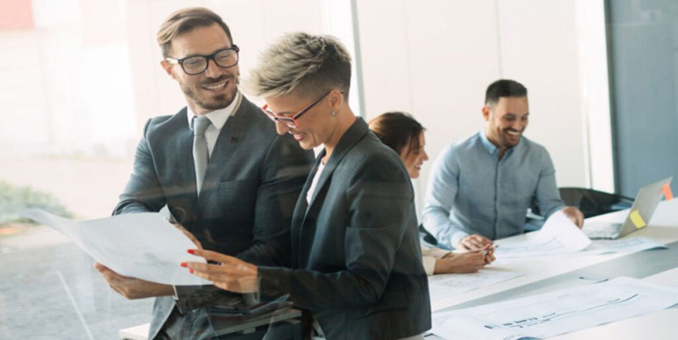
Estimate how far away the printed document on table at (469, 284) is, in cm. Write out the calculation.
Edges: (429, 288), (523, 275)
True span ~ 24.5 cm
Span in the image = sqrt((523 - 429)**2 + (288 - 275)**2) = 95 px
Focal length ~ 760 px
Distance = focal length * true span / span in the image = 760 * 24.5 / 95 = 196.0 cm
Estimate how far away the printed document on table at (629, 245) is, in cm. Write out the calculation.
Edges: (581, 251), (665, 245)
True span ~ 25.5 cm
Span in the image = sqrt((665 - 581)**2 + (251 - 245)**2) = 84 px
Distance = focal length * true span / span in the image = 760 * 25.5 / 84 = 230.7 cm
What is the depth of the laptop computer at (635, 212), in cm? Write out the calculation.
Edges: (583, 232), (672, 177)
True span ~ 35.7 cm
Span in the image = sqrt((672 - 583)**2 + (232 - 177)**2) = 105 px
Distance = focal length * true span / span in the image = 760 * 35.7 / 105 = 258.4 cm
